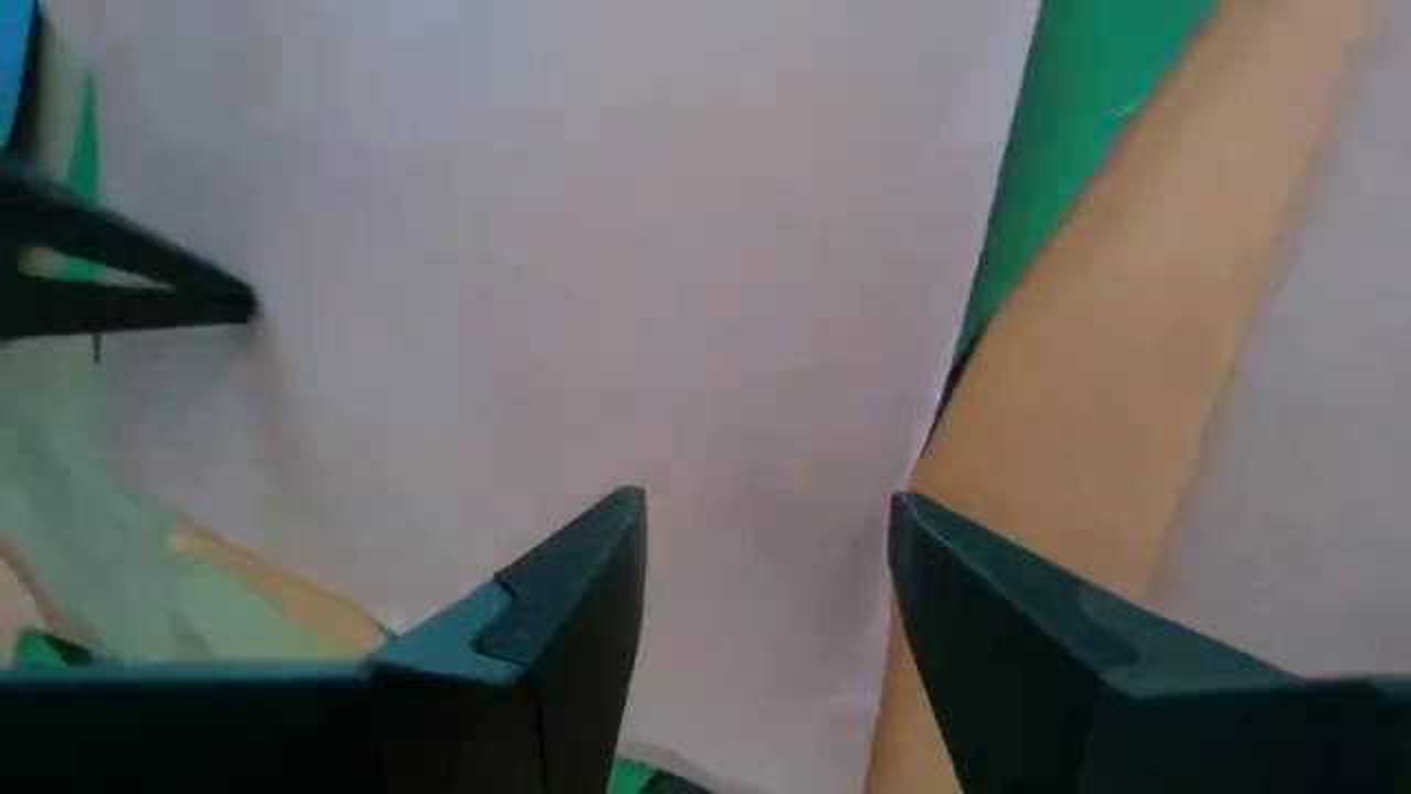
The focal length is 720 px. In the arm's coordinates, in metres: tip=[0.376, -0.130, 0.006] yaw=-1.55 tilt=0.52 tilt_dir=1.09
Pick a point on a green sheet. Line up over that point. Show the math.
Green sheet: at (1085, 133)
Where the gripper would land: (808, 499)
Error right in the image ≈ 0.039 m
Error up in the image ≈ 0.056 m
Image right, in the arm's axes = (cos(yaw), sin(yaw)) = (cos(-1.55), sin(-1.55)) = (0.021, -1.000)
Image up, in the arm's axes = (-sin(yaw), cos(yaw)) = (1.000, 0.021)
Move = error right * image right + error up * image up = 0.039 * (0.021, -1.000) + 0.056 * (1.000, 0.021) = (0.057, -0.038) m
Goal = tip + move = (0.376, -0.130) + (0.057, -0.038) = (0.433, -0.168) m
Length of the move = sqrt(0.057^2 + (-0.038)^2) = 0.069 m
Already lined up (within 0.02 m)? 0.069 >= 0.02, so no
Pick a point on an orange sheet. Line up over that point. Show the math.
Orange sheet: at (1103, 376)
Where the gripper would land: (808, 499)
Error right in the image ≈ 0.043 m
Error up in the image ≈ 0.023 m
Image right, in the arm's axes = (cos(yaw), sin(yaw)) = (cos(-1.55), sin(-1.55)) = (0.021, -1.000)
Image up, in the arm's axes = (-sin(yaw), cos(yaw)) = (1.000, 0.021)
Move = error right * image right + error up * image up = 0.043 * (0.021, -1.000) + 0.023 * (1.000, 0.021) = (0.024, -0.043) m
Goal = tip + move = (0.376, -0.130) + (0.024, -0.043) = (0.400, -0.173) m
Length of the move = sqrt(0.024^2 + (-0.043)^2) = 0.049 m
Already lined up (within 0.02 m)? 0.049 >= 0.02, so no
